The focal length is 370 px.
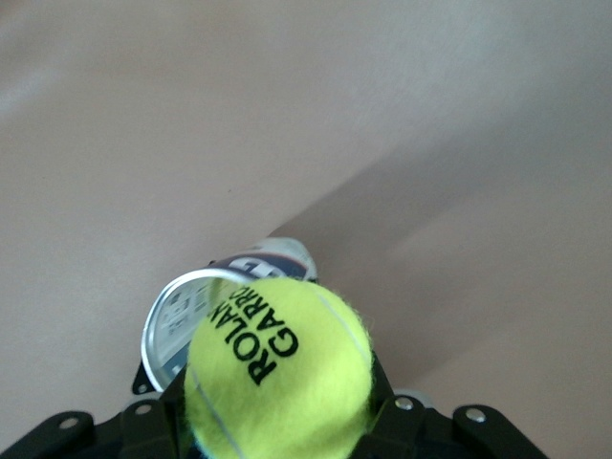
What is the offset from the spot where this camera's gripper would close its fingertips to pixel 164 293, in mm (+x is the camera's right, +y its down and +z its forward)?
(-65, -27, 31)

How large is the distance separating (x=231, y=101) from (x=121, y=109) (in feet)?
0.367

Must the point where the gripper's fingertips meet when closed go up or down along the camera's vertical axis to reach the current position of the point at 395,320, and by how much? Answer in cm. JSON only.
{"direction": "down", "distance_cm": 3.4}

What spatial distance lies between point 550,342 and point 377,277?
0.194 m

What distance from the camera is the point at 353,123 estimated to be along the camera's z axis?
0.357m

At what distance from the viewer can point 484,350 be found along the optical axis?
386 millimetres

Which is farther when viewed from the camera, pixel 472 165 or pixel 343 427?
pixel 472 165

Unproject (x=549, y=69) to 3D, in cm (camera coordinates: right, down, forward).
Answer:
(22.4, -15.0, 34.0)

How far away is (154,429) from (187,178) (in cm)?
30.5

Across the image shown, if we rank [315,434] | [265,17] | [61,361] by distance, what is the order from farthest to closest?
[61,361], [265,17], [315,434]

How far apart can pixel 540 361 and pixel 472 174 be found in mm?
212

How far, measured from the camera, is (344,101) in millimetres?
355

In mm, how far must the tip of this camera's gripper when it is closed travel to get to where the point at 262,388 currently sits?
67

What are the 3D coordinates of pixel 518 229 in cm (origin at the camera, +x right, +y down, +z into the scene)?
(20.9, -0.2, 36.5)

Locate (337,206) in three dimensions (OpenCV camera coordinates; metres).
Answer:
(0.029, -0.025, 0.371)

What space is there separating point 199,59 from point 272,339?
13.09 inches

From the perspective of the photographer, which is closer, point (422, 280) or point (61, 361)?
point (422, 280)

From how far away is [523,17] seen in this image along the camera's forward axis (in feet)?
1.097

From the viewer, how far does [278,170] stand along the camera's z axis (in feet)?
1.208

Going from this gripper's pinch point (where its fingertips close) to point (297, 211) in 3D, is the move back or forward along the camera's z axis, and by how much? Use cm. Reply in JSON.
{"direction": "forward", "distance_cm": 21.0}

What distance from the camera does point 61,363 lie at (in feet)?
1.365

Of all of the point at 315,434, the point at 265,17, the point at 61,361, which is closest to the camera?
the point at 315,434

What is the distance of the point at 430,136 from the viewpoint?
0.355 m

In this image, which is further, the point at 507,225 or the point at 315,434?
the point at 507,225

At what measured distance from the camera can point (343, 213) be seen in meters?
0.372

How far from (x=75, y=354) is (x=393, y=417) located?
1.413 feet

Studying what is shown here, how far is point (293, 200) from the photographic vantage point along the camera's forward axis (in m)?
0.372
